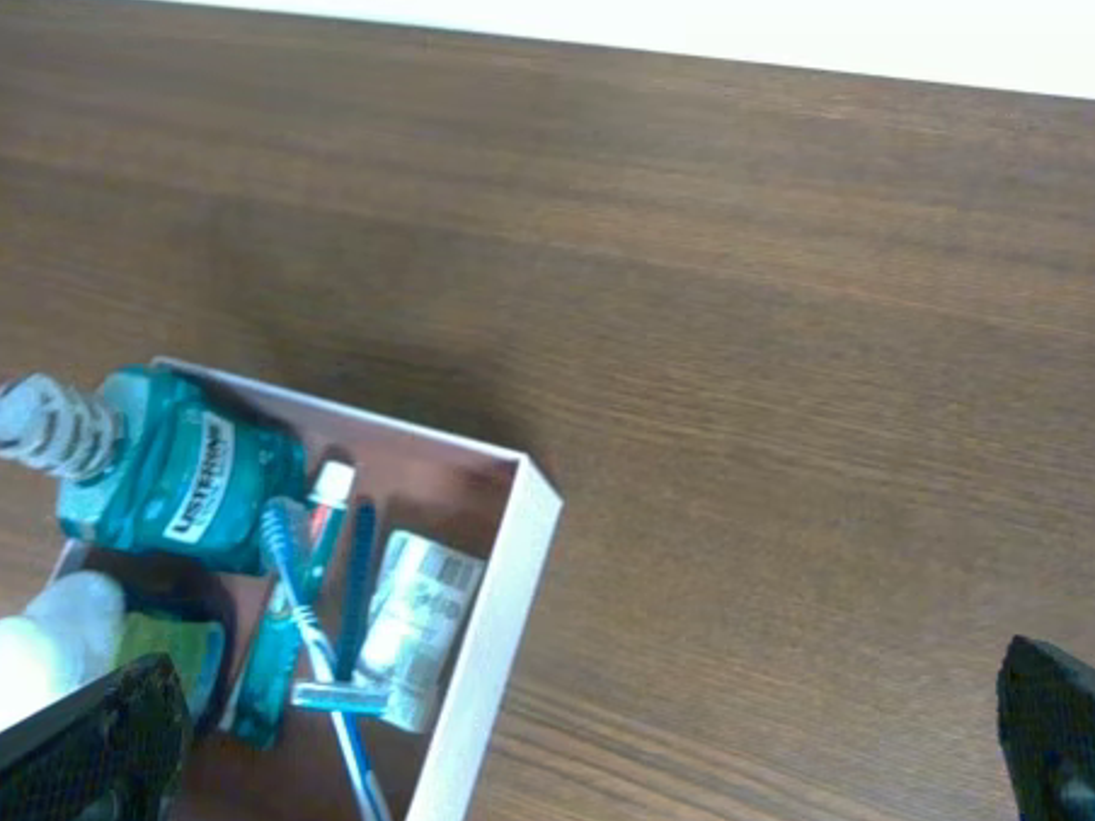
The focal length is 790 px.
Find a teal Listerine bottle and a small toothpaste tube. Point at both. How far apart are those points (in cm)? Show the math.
Teal Listerine bottle: pixel (168, 468), depth ≈ 32.4 cm
Small toothpaste tube: pixel (432, 577), depth ≈ 37.8 cm
Gap across the image ≈ 11.5 cm
Depth gap = 37.8 - 32.4 = 5.4 cm
Total distance = √(gap across the image² + depth gap²) = √(11.5² + 5.4²) = 12.7 cm
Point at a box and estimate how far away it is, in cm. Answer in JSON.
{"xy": [459, 487], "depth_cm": 42.3}
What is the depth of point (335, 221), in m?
0.49
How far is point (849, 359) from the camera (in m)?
0.41
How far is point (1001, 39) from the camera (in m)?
0.41
